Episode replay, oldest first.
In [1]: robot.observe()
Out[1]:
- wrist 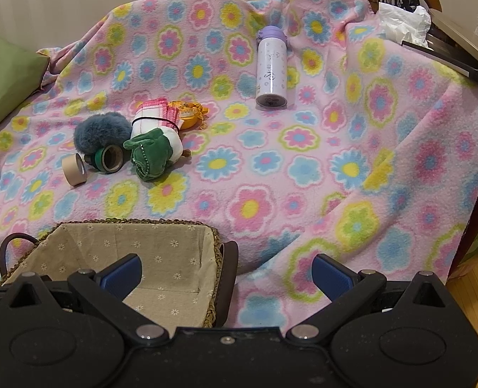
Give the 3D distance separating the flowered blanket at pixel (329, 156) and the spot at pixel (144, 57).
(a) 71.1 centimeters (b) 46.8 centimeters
(b)

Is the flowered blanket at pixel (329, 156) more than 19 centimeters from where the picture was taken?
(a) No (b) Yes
(b)

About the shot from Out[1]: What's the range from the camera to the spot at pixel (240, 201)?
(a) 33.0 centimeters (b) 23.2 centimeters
(a)

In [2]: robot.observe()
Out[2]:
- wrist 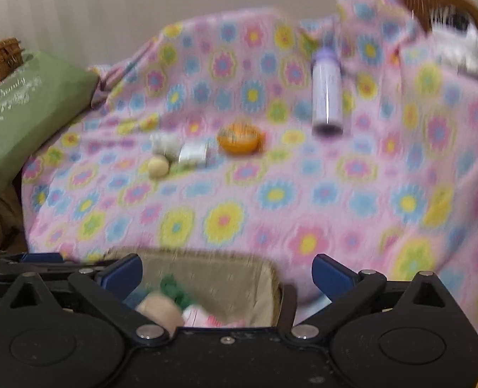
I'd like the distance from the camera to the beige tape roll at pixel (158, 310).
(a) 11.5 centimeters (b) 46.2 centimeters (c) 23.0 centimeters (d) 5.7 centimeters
(c)

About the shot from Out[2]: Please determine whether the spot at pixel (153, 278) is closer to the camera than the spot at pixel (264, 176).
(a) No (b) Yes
(b)

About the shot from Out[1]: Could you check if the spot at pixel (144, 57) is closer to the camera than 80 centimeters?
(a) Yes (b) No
(a)

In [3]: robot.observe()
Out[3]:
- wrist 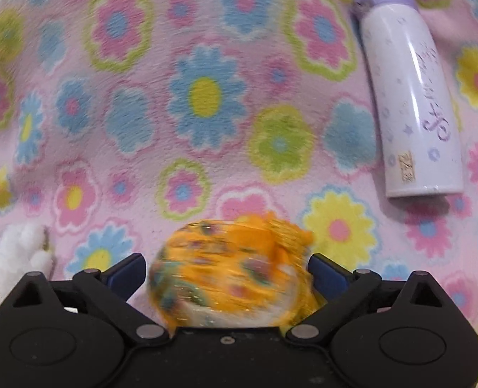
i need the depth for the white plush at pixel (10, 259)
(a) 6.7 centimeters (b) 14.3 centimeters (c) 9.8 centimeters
(b)

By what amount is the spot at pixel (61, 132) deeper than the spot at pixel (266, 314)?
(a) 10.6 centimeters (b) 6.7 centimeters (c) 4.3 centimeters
(a)

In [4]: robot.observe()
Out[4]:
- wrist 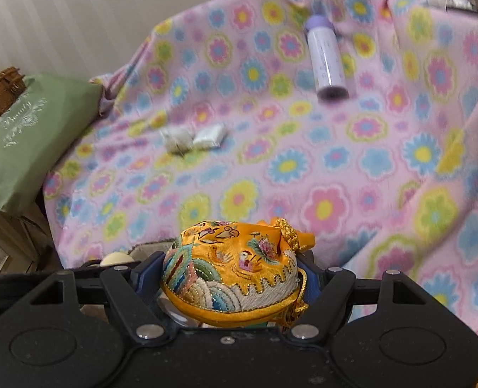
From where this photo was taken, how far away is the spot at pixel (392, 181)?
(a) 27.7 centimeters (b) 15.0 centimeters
(a)

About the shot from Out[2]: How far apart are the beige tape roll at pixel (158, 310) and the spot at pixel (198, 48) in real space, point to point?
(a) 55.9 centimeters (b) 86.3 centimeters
(a)

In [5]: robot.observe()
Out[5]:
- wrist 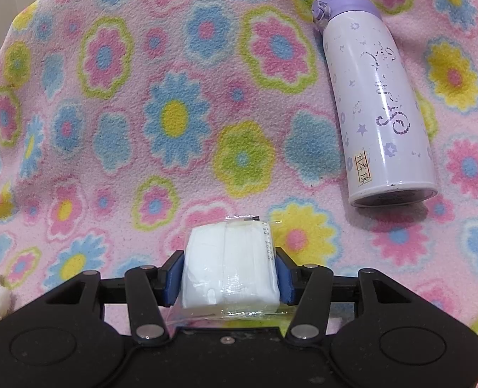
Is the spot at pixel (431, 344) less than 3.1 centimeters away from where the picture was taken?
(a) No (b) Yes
(a)

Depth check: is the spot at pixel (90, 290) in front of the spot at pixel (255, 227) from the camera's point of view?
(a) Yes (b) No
(a)

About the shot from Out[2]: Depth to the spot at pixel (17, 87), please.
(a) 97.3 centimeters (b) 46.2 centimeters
(b)

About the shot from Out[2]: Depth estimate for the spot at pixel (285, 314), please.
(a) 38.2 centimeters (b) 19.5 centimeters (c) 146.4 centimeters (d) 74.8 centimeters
(b)

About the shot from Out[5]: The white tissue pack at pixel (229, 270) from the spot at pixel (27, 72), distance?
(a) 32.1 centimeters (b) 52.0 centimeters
(a)

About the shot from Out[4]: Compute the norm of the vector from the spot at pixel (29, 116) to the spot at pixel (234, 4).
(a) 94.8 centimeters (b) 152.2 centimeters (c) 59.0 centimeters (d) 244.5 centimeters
(c)

